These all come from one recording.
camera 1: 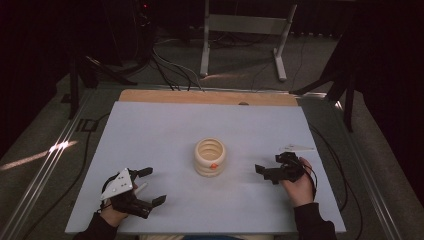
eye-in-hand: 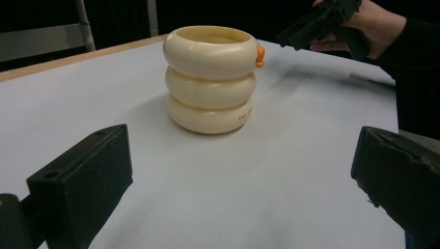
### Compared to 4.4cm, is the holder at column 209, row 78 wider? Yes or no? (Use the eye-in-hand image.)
yes

